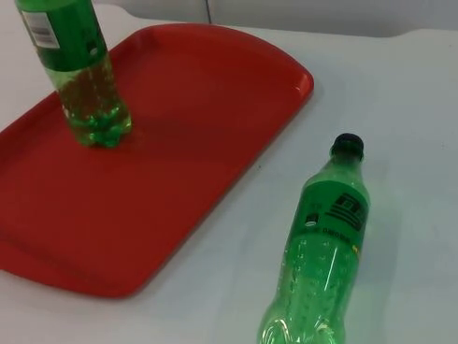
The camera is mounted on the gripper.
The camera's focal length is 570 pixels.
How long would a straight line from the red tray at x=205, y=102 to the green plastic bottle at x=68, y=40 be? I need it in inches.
approx. 6.8 inches
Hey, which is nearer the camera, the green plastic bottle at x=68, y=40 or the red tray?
the green plastic bottle
